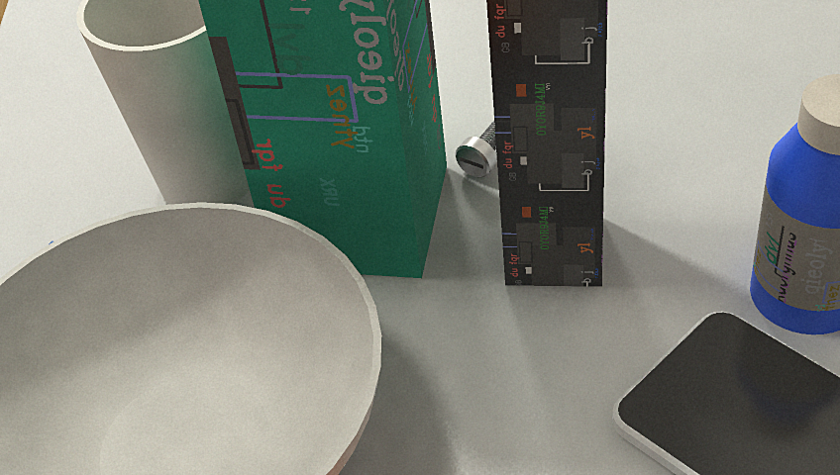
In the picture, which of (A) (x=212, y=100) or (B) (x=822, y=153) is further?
(A) (x=212, y=100)

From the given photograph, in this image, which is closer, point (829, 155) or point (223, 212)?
point (829, 155)

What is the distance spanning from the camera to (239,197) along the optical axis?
0.579 m

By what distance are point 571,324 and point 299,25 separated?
16.9 centimetres

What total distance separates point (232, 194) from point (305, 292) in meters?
0.101

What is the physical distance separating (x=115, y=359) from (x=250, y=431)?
0.069 meters

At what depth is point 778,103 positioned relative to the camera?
0.591m

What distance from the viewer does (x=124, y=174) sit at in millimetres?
600

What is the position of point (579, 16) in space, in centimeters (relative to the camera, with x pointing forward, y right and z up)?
(41.9, 5.5, 7.7)

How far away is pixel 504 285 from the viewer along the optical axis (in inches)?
20.68

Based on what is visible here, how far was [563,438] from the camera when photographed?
46.8 cm

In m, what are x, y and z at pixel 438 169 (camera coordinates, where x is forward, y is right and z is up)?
(0.557, 0.008, 0.031)

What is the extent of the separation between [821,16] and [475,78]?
185mm

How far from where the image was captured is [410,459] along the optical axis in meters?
0.467

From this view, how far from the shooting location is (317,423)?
1.541 feet

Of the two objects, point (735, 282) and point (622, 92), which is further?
point (622, 92)

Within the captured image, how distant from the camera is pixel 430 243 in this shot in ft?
1.794
